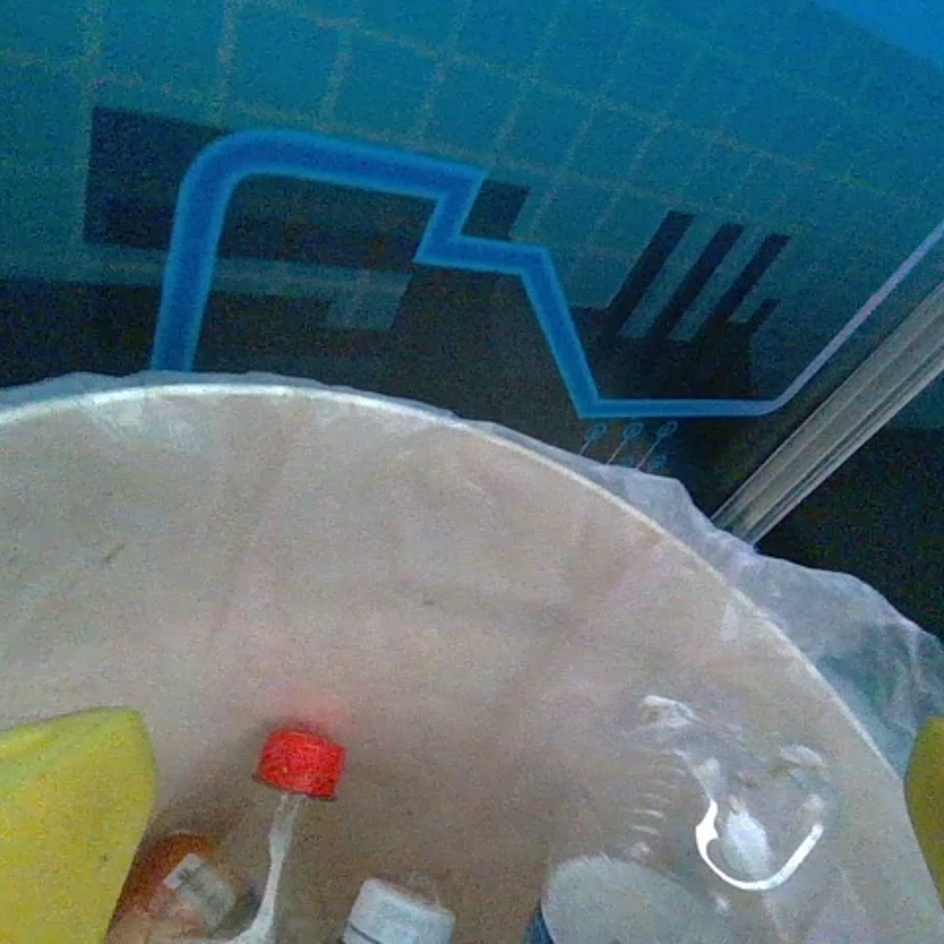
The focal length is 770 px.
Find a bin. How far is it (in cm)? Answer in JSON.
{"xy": [223, 555], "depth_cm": 21.0}
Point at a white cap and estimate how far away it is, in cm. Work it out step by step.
Pixel: (388, 915)
Edge pixels: (351, 911), (449, 911)
Apparent size = 449 - 351 = 98 px
Physical size: about 3.0 cm
Distance = focal length * physical size / apparent size = 770 * 3.0 / 98 = 23.6 cm
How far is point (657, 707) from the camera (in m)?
0.22
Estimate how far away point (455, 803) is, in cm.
29.9
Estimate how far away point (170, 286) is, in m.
0.30
